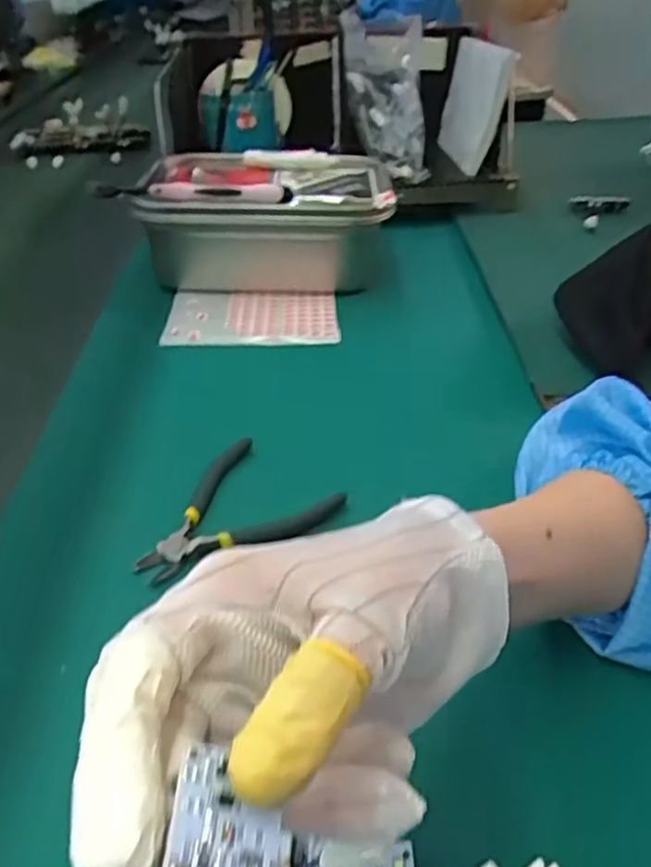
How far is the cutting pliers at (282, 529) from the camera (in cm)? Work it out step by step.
Opposite edges: (251, 447), (150, 581)
Physical size across the view ≈ 10.6 cm
Apparent size = √((251 − 150)² + (581 − 447)²) = 168 px
Focal length ≈ 690 px
Depth = focal length × physical size ÷ apparent size = 690 × 10.6 ÷ 168 = 43.5 cm
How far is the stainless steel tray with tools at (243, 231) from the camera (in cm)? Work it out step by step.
Opposite edges: (132, 211), (395, 211)
Physical size across the view ≈ 26.5 cm
Apparent size = 395 − 132 = 263 px
Depth = focal length × physical size ÷ apparent size = 690 × 26.5 ÷ 263 = 69.5 cm
